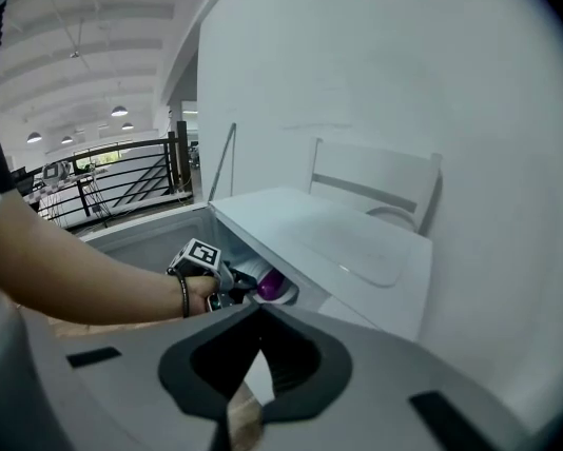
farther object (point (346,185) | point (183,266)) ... point (346,185)
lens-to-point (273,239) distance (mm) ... 262
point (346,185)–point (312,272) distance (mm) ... 403
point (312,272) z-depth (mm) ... 203
